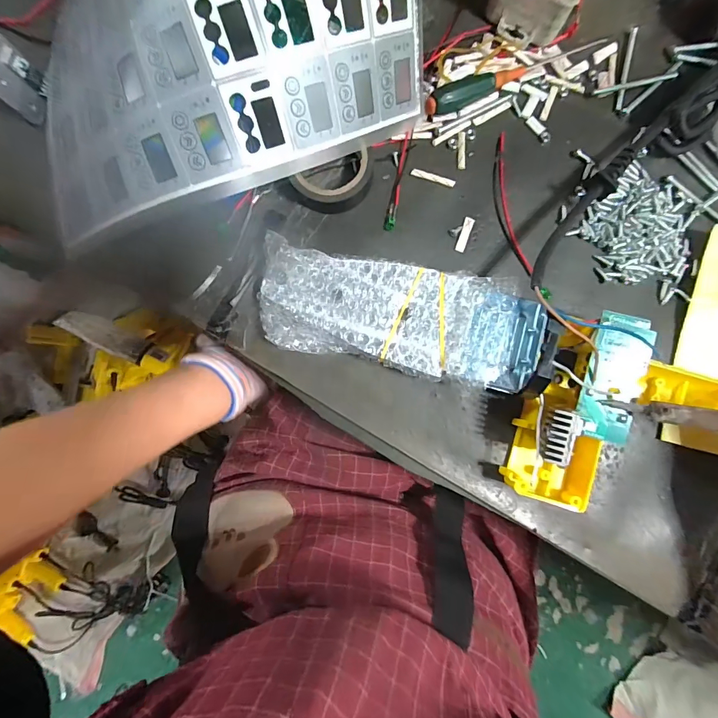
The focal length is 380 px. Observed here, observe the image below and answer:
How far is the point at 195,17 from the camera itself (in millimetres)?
191

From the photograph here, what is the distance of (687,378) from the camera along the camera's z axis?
24.6cm

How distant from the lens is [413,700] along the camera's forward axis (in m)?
0.20

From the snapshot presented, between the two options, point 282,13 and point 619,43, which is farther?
point 619,43

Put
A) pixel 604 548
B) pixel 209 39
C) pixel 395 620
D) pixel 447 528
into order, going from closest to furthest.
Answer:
pixel 209 39 < pixel 395 620 < pixel 604 548 < pixel 447 528

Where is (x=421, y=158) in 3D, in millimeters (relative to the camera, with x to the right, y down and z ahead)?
(45, -143, 271)

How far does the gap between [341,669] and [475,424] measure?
160 millimetres

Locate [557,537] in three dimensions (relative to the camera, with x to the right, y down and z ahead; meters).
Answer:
(0.137, 0.123, 0.262)

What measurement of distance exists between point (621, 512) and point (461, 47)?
0.35 m

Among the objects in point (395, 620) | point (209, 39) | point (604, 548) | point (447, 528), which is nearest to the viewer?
point (209, 39)

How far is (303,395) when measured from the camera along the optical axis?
0.883 feet

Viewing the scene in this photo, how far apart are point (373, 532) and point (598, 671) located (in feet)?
3.81

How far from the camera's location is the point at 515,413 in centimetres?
26.3

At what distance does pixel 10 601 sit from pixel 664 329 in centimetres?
141.6

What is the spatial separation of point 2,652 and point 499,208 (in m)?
0.37

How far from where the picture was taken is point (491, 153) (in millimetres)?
274

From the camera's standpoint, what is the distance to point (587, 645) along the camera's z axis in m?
1.02

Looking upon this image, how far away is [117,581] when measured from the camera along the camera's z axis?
97.9 centimetres

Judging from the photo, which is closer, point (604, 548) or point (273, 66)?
point (273, 66)

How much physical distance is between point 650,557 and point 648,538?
12 mm

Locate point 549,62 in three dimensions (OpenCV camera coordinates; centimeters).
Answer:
(14.0, -21.8, 27.9)

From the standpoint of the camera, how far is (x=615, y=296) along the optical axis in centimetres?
27.1
